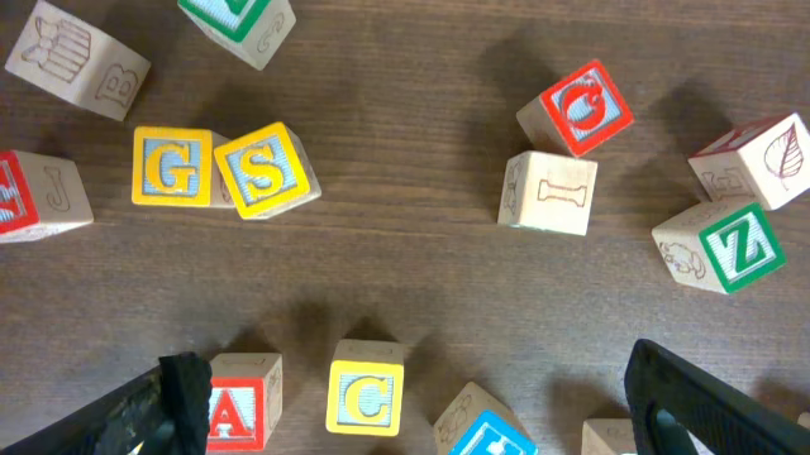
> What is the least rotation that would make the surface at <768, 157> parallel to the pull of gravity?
88°.
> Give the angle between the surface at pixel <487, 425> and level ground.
2°.
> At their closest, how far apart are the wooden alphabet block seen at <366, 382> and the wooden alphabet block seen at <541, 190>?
7.0 cm.
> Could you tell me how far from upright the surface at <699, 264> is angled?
1°.
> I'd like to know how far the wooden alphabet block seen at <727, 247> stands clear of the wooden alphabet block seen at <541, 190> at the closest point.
4.5 cm.
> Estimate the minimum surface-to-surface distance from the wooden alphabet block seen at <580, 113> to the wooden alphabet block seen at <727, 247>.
5.2 cm.
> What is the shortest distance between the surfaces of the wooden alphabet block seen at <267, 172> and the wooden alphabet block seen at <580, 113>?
9.4 cm.
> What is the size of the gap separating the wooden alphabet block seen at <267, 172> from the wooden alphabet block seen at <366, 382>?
6.1 cm.
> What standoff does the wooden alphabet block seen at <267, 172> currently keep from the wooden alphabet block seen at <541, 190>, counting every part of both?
8.0 cm.
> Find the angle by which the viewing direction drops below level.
87°.
